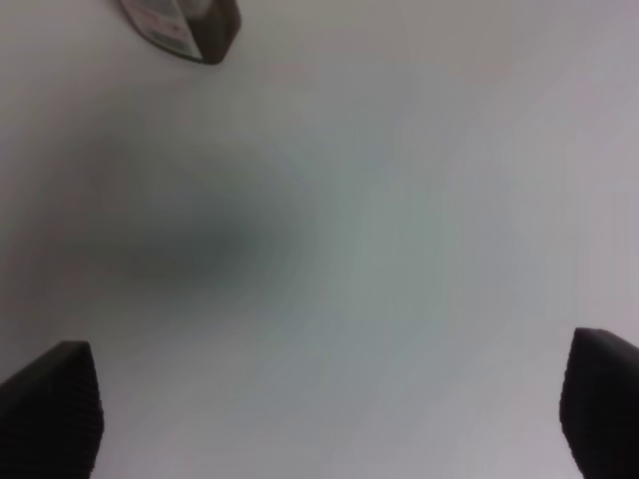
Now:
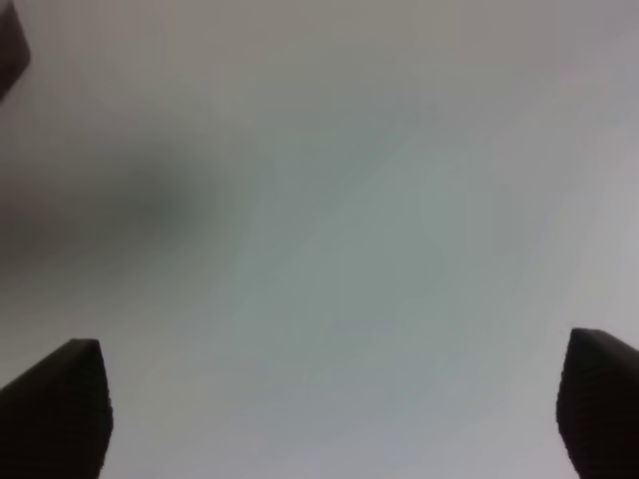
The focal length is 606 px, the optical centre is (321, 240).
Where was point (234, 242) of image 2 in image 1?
[395, 135]
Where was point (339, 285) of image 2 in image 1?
[482, 157]
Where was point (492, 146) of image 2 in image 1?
[610, 31]
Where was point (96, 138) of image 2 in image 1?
[290, 75]
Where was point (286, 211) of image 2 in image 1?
[432, 107]
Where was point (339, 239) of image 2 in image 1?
[479, 123]
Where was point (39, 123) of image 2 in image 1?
[253, 71]
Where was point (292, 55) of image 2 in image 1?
out of view
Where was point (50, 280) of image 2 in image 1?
[273, 172]
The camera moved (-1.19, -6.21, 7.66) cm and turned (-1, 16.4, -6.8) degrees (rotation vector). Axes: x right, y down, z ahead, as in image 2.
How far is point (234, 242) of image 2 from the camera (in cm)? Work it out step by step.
Match in image 1: (395, 135)
Lens distortion: small
Without the rotation = (395, 135) rotated by (1, -16.4, 6.8) degrees = (233, 123)
Parallax in y = 123 - 242 = -119 px
Pixels from centre = 123 - 240 = -117 px
Depth = (focal length * move down - pixels from centre * move ahead) / parallax = (606 * (-6.21) - (-117) * 7.66) / (-119) = (-3763.26 - (-896.22)) / (-119) = -2867.04 / (-119) = 24.1 cm
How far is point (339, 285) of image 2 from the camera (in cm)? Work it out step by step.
Match in image 1: (482, 157)
Lens distortion: small
Without the rotation = (482, 157) rotated by (1, -16.4, 6.8) degrees = (314, 158)
Parallax in y = 158 - 285 = -127 px
Pixels from centre = 158 - 240 = -82 px
Depth = (focal length * move down - pixels from centre * move ahead) / parallax = (606 * (-6.21) - (-82) * 7.66) / (-127) = (-3763.26 - (-628.12)) / (-127) = -3135.14 / (-127) = 24.7 cm
